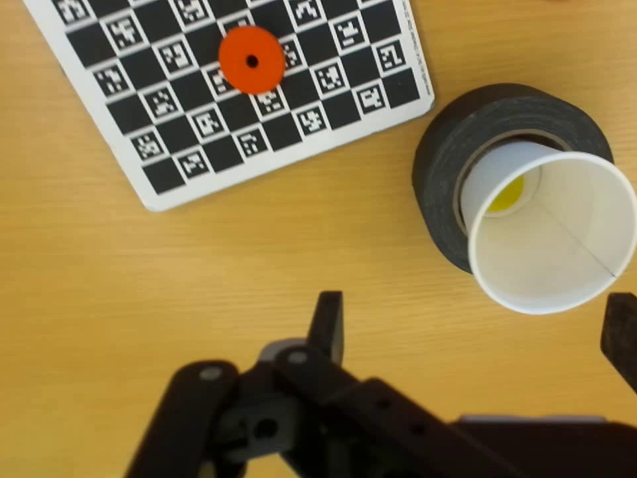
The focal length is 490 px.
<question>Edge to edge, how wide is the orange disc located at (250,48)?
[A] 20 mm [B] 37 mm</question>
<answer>[B]</answer>
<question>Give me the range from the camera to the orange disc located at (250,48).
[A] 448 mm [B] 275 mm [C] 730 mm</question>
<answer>[B]</answer>
